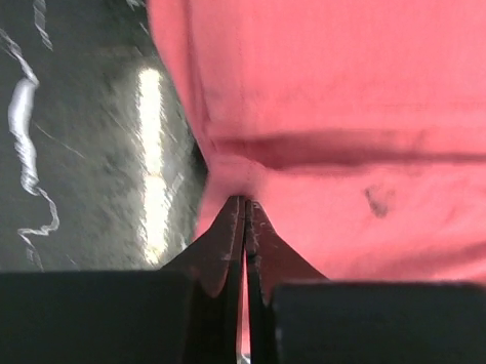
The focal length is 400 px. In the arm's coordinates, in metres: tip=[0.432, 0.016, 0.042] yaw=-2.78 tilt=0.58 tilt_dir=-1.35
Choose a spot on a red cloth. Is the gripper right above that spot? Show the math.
Red cloth: pixel (371, 63)
Spot straight below the gripper: (243, 195)
Error right in the picture ~ 0.052 m
Error up in the picture ~ 0.053 m
Picture right, in the arm's axes = (cos(yaw), sin(yaw)) = (cos(-2.78), sin(-2.78)) = (-0.935, -0.354)
Picture up, in the arm's axes = (-sin(yaw), cos(yaw)) = (0.354, -0.935)
Move = error right * picture right + error up * picture up = 0.052 * (-0.935, -0.354) + 0.053 * (0.354, -0.935) = (-0.030, -0.068) m
Target = tip + move = (0.432, 0.016) + (-0.030, -0.068) = (0.402, -0.052) m
Distance to move = sqrt((-0.030)**2 + (-0.068)**2) = 0.074 m
Lined up (within 0.02 m)? 0.074 >= 0.02, so no
